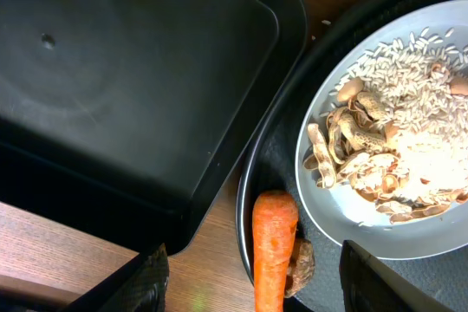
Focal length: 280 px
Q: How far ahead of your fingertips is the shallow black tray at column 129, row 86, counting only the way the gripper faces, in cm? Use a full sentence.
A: In the gripper's forward direction, the gap from the tips to the shallow black tray at column 129, row 86 measures 11.5 centimetres.
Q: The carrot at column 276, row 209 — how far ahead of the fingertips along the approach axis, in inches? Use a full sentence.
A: Measured along the approach axis, the fingertips are short of the carrot at column 276, row 209 by 3.5 inches.
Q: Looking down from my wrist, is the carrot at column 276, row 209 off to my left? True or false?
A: False.
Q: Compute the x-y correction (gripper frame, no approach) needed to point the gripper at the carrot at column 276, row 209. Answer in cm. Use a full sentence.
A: To center the carrot at column 276, row 209 on the tool axis, the gripper moves 1.4 centimetres right and 4.6 centimetres down.
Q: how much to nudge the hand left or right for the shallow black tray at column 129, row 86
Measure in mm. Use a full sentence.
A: Seen from the wrist camera, the shallow black tray at column 129, row 86 is offset from the fingertips by 83 millimetres left.
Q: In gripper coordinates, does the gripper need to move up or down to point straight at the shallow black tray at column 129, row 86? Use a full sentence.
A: To aim directly at the shallow black tray at column 129, row 86, the end effector must shift, in its own frame, up.
